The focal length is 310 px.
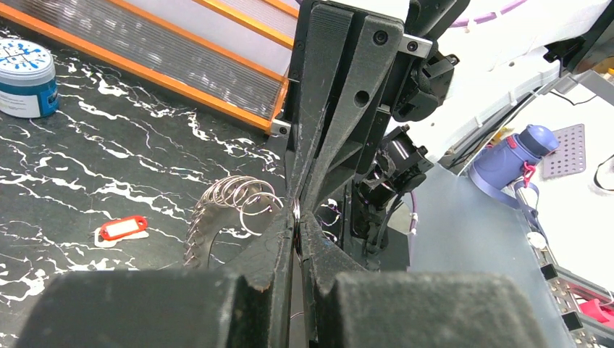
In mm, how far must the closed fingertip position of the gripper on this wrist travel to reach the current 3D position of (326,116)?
60

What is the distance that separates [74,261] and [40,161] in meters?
0.137

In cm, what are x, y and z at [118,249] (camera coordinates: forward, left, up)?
(33.9, 20.0, -7.9)

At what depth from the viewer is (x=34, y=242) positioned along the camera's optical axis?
30.9 cm

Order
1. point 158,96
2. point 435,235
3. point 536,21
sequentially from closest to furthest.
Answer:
1. point 536,21
2. point 158,96
3. point 435,235

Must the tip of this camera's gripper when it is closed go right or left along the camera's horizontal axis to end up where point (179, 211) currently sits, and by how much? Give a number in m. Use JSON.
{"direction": "left", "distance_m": 0.154}

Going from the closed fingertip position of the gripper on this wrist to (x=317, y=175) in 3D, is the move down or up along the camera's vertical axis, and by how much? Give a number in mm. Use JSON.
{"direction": "up", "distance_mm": 18}

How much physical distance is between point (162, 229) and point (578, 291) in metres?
0.871

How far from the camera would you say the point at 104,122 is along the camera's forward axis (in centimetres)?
43.4

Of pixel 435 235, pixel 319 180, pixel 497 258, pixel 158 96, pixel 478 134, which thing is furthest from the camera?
pixel 478 134

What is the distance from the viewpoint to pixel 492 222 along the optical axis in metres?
0.732

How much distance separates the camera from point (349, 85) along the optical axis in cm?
17.0

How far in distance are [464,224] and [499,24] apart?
46.9cm

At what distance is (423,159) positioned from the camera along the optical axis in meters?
0.450

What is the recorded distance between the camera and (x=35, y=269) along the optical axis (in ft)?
0.971

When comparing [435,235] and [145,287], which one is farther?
[435,235]

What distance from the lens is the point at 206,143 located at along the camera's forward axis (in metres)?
0.493

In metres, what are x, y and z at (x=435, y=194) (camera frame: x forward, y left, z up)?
(0.698, -0.300, -0.039)

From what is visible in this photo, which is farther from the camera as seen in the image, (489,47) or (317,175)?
(489,47)

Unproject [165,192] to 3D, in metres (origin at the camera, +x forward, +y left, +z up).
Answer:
(0.408, 0.178, -0.020)

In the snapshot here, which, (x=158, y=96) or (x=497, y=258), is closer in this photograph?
(x=158, y=96)

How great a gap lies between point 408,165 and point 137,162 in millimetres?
380

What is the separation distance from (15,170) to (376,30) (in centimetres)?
40.6

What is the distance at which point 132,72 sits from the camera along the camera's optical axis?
51.8 cm

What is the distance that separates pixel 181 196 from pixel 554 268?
795mm

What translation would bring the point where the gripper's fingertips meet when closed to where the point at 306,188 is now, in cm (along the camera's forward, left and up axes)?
(1.4, -0.5, 1.2)

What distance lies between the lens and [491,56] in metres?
0.323
